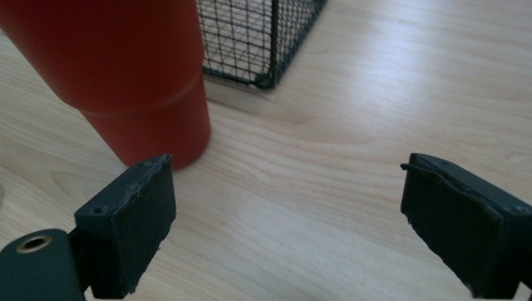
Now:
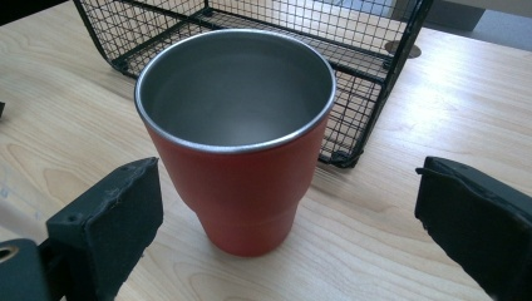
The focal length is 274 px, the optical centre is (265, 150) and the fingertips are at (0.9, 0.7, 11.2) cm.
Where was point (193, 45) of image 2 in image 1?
out of view
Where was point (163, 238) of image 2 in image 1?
[73, 168]
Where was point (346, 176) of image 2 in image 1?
[268, 96]
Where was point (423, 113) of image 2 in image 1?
[348, 36]
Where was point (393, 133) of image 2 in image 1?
[318, 56]
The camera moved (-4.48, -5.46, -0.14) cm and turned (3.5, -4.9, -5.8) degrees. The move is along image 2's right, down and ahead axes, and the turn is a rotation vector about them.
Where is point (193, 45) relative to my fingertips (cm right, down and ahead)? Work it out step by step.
Match in image 1: out of view, so can't triangulate
Depth ~ 14.1 cm
Right of the camera = (x - centre x) * depth / focal length = (193 - 265) * 14.1 / 274 = -3.7 cm
Down from the camera = (y - centre y) * depth / focal length = (45 - 150) * 14.1 / 274 = -5.4 cm
Offset = (right, down, depth) - fingertips = (-3.7, -5.4, 14.1) - (0.9, 0.7, 11.2) = (-4.6, -6.1, 2.9) cm
If I closed now, would that point be between the fingertips? no
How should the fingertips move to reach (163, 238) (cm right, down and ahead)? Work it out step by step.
Match in image 1: (73, 168)
Lens distortion: small
Corrected for the turn = (73, 168) rotated by (-3.5, 4.9, 5.8) degrees = (104, 166)
Shift in y = 166 - 238 = -72 px
Pixels from centre = 166 - 150 = 16 px
Depth = (focal length * move down - pixels from centre * move ahead) / shift = (274 * (-5.46) - 16 * (-0.14)) / (-72) = (-1496.04 - (-2.24)) / (-72) = -1493.8 / (-72) = 20.7 cm
Right of the camera = (x - centre x) * depth / focal length = (163 - 265) * 20.7 / 274 = -7.7 cm
Down from the camera = (y - centre y) * depth / focal length = (238 - 150) * 20.7 / 274 = 6.6 cm
Offset = (right, down, depth) - fingertips = (-7.7, 6.6, 20.7) - (0.9, 0.7, 11.2) = (-8.6, 5.9, 9.5) cm
If I closed now, would that point be between the fingertips? no
